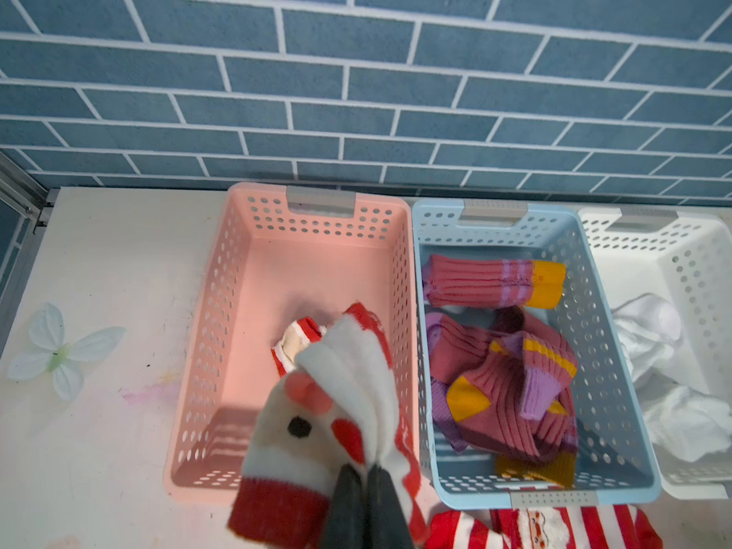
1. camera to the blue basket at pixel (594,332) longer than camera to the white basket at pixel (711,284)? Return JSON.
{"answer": false}
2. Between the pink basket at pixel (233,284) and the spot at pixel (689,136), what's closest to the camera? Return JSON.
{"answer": "pink basket at pixel (233,284)"}
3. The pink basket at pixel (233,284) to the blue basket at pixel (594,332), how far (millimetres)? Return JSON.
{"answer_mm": 416}
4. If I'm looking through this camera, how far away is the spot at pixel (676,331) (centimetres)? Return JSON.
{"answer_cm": 43}
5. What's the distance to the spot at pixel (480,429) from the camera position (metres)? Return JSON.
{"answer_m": 0.33}
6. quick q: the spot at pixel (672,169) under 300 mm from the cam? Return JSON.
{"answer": false}
